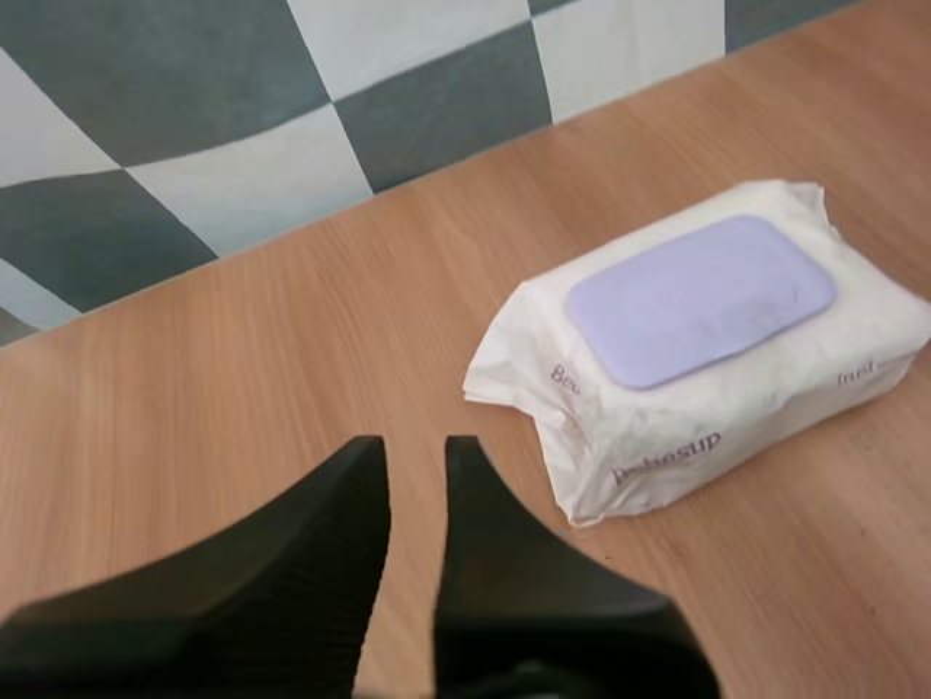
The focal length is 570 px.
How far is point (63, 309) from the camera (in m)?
0.439
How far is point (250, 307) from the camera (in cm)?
40.4
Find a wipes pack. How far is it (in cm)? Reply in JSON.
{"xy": [725, 326], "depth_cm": 24.5}
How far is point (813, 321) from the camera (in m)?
0.246
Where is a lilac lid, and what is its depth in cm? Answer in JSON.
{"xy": [706, 294], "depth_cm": 25.6}
